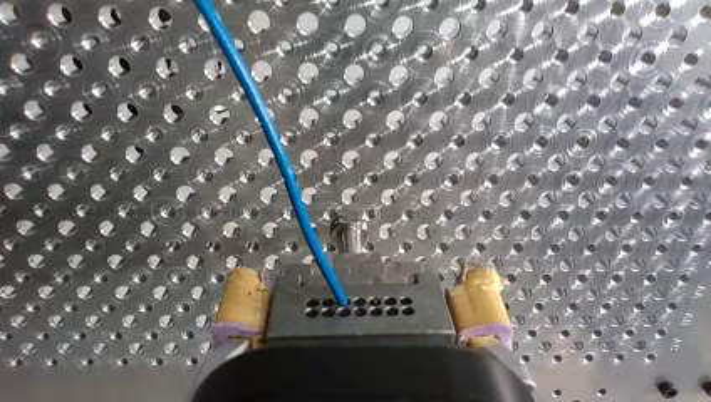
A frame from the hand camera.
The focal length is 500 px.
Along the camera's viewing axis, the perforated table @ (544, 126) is 24 centimeters out.
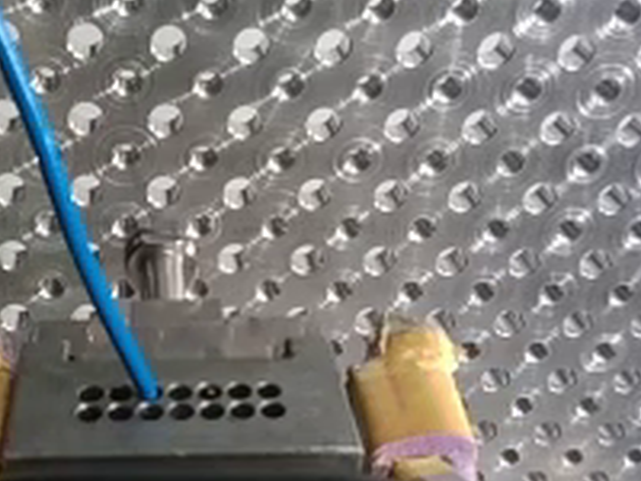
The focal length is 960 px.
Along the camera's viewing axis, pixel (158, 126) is 24 centimeters out.
